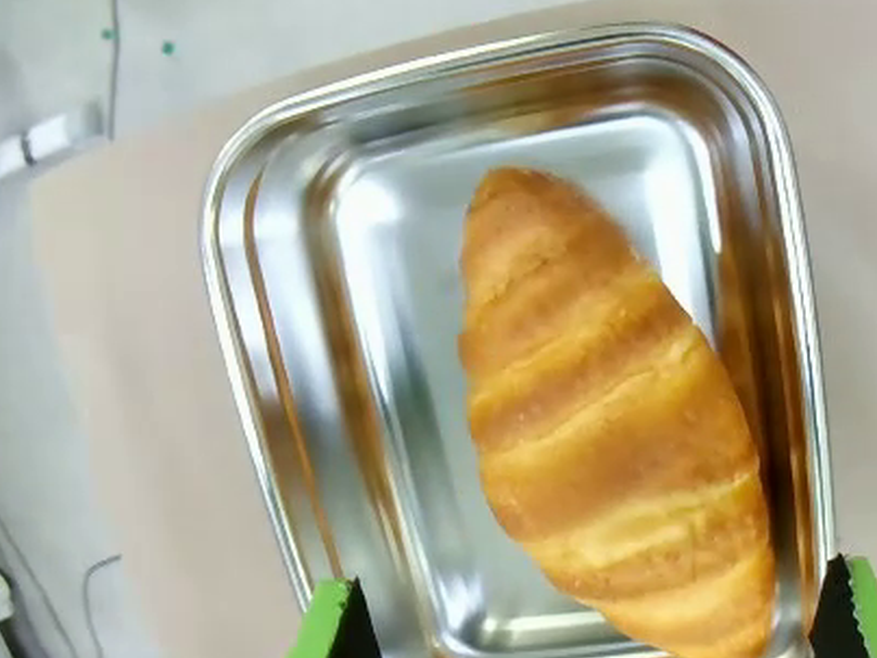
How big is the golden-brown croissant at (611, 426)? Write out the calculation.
True size ≈ 12.2 cm
Opposite edges: (556, 176), (661, 648)
Size in pixels = √((661 - 556)² + (648 - 176)²) = 484 px
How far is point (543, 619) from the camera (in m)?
0.24
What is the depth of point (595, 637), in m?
0.24
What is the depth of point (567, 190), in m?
0.18
